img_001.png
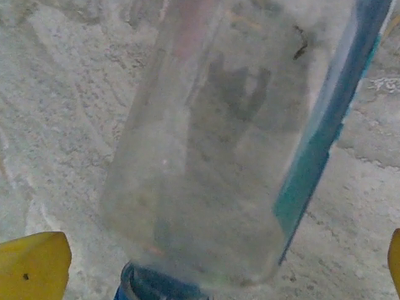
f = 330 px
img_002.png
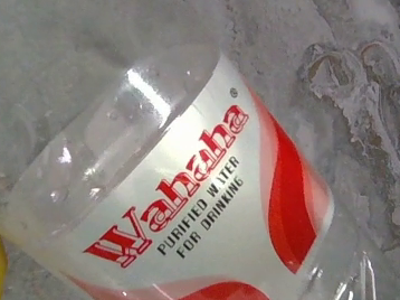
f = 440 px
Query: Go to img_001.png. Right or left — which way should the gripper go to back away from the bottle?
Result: left
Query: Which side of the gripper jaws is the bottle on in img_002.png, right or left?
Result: left
